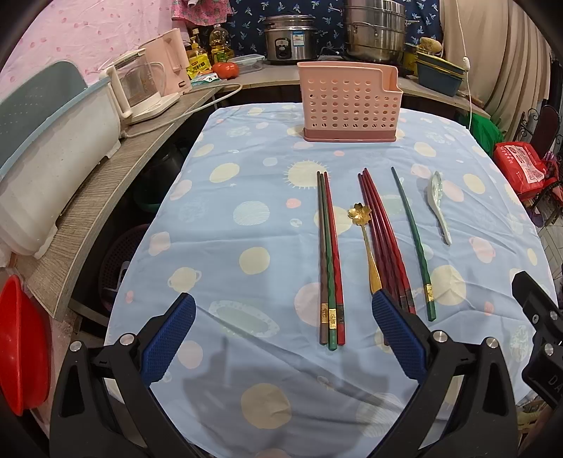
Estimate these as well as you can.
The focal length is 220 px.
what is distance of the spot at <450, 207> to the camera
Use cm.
I'd estimate 24.9cm.

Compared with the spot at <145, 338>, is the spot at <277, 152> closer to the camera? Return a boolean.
False

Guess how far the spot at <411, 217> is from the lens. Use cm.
Estimated at 24.5cm.

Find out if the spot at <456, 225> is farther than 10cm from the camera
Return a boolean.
True

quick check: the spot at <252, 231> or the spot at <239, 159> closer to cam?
The spot at <252, 231> sits closer.

